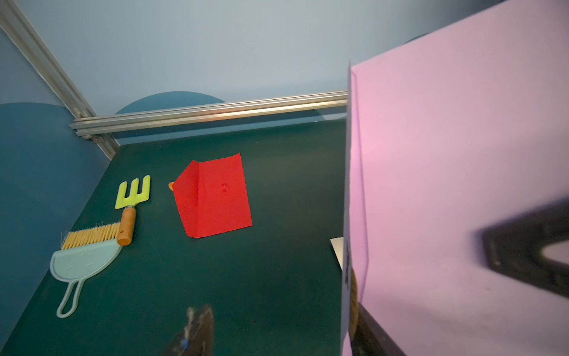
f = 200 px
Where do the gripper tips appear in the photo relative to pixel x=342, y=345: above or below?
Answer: The gripper tips appear above pixel x=342, y=345 in the photo.
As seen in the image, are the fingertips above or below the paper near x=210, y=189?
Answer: The fingertips appear below the paper near x=210, y=189 in the image.
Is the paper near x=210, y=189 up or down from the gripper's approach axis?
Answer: Shift down.
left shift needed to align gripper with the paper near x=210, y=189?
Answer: yes
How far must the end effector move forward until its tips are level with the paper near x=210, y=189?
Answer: The paper near x=210, y=189: 34.5 centimeters.
